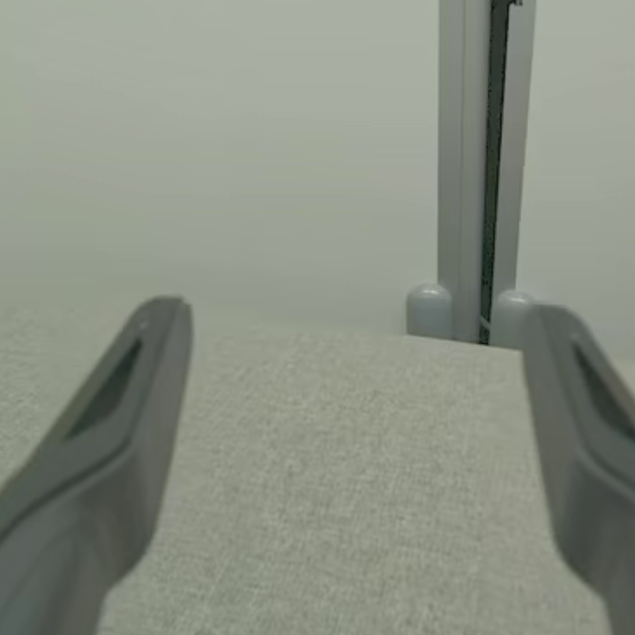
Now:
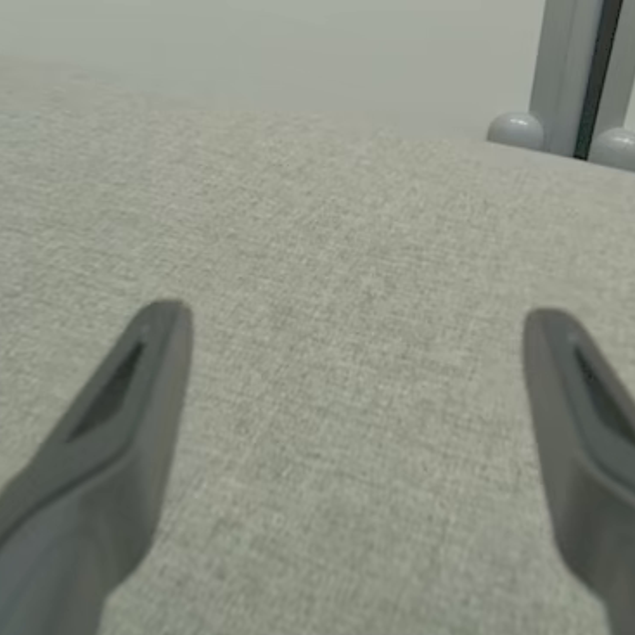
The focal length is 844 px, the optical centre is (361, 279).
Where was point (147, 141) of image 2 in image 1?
hidden
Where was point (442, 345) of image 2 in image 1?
[338, 503]
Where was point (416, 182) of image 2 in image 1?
[325, 380]
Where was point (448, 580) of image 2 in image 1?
out of view
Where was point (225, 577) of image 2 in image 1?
out of view
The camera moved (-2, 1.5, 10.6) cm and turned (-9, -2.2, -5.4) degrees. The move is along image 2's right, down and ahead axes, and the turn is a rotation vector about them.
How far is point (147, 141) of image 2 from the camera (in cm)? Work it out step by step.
Same point in image 1: hidden, so can't triangulate
Estimated depth ≈ 27.8 cm
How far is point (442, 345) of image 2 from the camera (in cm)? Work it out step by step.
Same point in image 1: (338, 503)
Lens distortion: small
Without the rotation = (338, 503) rotated by (9, 2.2, 5.4) degrees = (356, 364)
Shift in x = 356 - 442 = -86 px
Pixels from centre = 356 - 361 = -5 px
Depth = (focal length · move right - pixels from centre · move ahead) / shift = (844 · (-2) - (-5) · 10.6) / (-86) = (-1688 - (-53)) / (-86) = -1635 / (-86) = 19.0 cm
